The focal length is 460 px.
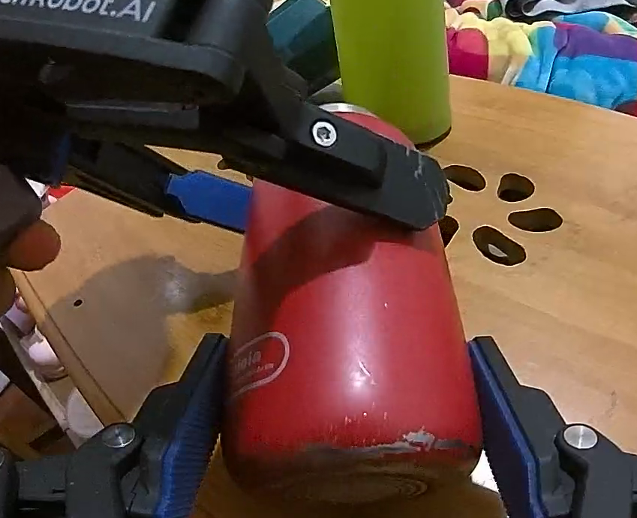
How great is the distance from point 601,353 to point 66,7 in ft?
0.589

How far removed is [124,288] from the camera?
21.3 cm

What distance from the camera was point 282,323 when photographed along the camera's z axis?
0.098m

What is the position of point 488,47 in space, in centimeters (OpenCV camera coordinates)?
(19.9, -24.8, 48.0)

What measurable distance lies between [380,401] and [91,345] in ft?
0.508

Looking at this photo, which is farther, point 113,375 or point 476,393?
point 113,375

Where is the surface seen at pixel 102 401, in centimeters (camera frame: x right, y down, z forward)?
(-8.7, 5.8, 16.5)

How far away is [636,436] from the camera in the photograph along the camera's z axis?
4.50 inches

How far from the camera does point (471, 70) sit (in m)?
0.489

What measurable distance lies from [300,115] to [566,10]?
0.703 meters

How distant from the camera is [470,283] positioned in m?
0.177

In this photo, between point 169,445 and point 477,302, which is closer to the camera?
point 169,445

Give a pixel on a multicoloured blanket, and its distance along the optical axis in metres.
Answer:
[579, 48], 0.431 metres

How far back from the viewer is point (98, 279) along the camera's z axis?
0.221 meters

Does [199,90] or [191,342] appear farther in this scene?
[191,342]

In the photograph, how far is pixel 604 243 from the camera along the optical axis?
17.9 centimetres

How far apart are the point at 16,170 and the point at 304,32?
244 mm

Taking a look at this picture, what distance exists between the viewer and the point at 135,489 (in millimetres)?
68
